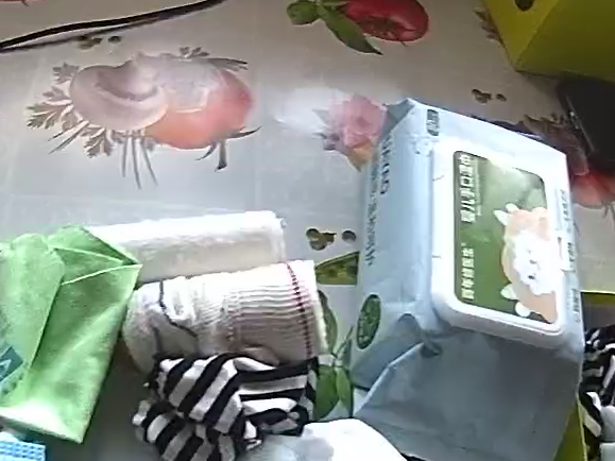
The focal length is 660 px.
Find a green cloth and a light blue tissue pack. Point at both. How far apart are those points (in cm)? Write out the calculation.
Green cloth: pixel (33, 335), depth ≈ 25.3 cm
Light blue tissue pack: pixel (470, 325), depth ≈ 24.8 cm
Offset in the image plane ≈ 17.5 cm
Depth offset = 25.3 − 24.8 = 0.5 cm
Total distance = √(offset in the image plane² + depth offset²) = √(17.5² + 0.5²) = 17.5 cm
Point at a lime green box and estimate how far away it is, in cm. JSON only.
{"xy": [564, 18], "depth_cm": 36.8}
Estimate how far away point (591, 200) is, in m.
0.381
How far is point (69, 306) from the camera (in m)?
0.261
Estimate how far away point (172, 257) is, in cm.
27.0
